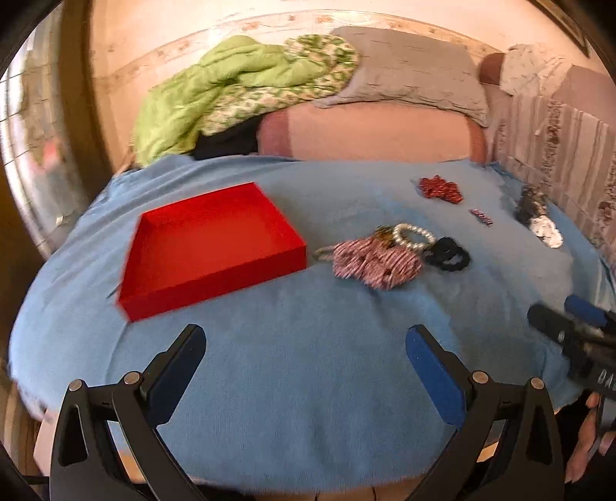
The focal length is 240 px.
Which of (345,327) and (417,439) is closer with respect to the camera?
(417,439)

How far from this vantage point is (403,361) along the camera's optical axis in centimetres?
18.4

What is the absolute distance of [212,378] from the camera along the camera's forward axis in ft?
0.593

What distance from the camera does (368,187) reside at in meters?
0.473

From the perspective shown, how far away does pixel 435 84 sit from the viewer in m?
0.546

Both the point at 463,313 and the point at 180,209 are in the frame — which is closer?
the point at 463,313

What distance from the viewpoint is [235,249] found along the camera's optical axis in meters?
0.322

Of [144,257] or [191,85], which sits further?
[191,85]

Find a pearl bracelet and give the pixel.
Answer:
(414,235)

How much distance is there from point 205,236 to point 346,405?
308mm

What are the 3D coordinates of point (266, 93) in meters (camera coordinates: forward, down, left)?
(0.588, -0.499, 0.120)

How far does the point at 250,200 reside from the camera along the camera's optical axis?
44.0 cm

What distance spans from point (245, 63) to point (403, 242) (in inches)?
28.03

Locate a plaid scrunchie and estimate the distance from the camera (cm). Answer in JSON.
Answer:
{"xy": [375, 264], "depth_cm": 24.3}

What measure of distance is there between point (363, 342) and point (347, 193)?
1.054 feet

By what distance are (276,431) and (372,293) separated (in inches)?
6.70

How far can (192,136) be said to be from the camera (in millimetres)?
656

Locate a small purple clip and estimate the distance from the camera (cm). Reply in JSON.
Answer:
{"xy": [481, 217], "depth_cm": 36.1}

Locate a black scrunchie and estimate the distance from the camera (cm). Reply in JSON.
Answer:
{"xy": [449, 256], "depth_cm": 27.8}

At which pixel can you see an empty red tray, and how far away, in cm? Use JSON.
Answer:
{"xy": [216, 247], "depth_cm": 32.8}

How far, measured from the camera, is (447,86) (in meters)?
0.544

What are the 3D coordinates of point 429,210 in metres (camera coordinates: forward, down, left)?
(0.392, -0.087, -0.228)

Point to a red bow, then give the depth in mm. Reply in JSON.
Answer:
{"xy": [441, 189], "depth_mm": 404}
